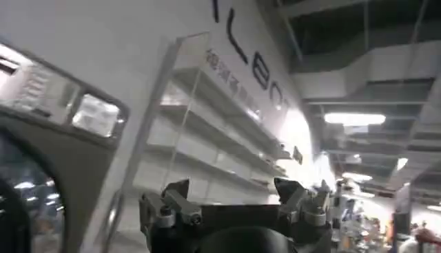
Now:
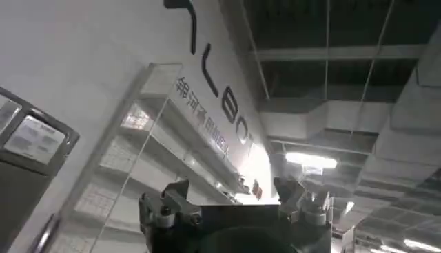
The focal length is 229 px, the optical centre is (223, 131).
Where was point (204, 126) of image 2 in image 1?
[238, 96]
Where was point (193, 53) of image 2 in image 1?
[217, 22]
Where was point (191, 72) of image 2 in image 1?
[219, 42]
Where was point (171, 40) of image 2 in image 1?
[193, 10]
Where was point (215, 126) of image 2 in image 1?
[248, 94]
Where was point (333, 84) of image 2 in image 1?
[375, 29]
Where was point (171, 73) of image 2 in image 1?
[199, 46]
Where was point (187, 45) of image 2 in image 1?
[210, 15]
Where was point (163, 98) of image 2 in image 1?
[195, 72]
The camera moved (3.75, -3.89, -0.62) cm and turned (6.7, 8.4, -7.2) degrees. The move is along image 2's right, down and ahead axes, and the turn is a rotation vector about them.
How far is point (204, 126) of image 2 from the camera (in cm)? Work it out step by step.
Same point in image 1: (238, 96)
Lens distortion: small
Without the rotation = (238, 96) rotated by (-6.7, -8.4, 7.2) degrees = (207, 123)
Shift in x = 207 - 204 = 3 px, too small to triangulate
Estimated depth: about 290.5 cm
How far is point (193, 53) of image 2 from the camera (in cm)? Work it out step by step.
Same point in image 1: (217, 22)
Lens distortion: small
Without the rotation = (217, 22) rotated by (-6.7, -8.4, 7.2) degrees = (196, 50)
Shift in x = 196 - 193 = 3 px, too small to triangulate
Estimated depth: about 251.3 cm
